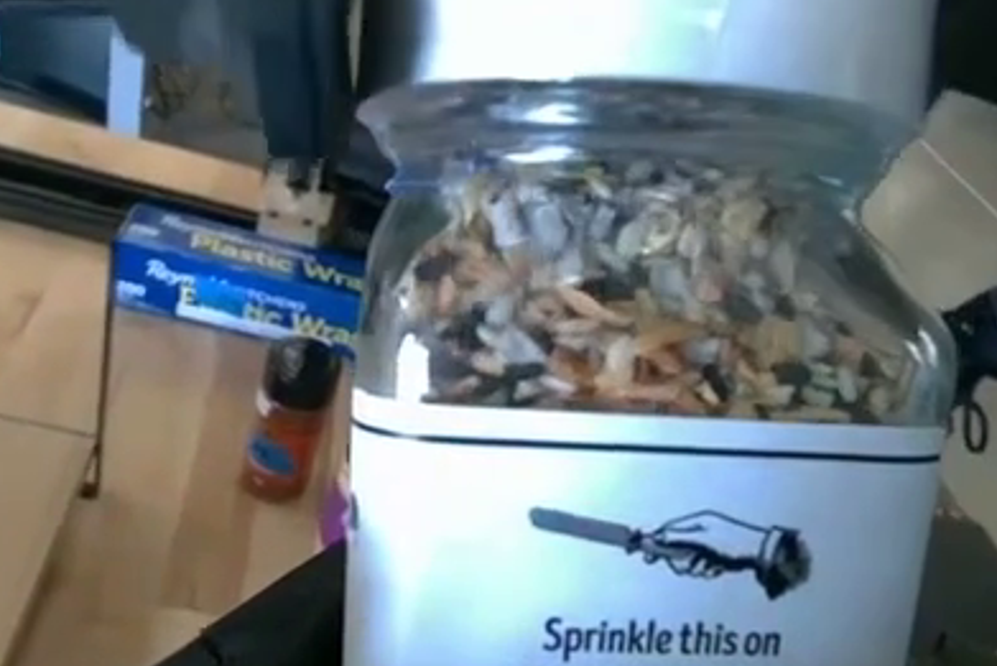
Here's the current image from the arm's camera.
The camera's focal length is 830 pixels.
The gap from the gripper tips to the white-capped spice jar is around 0.056 m.
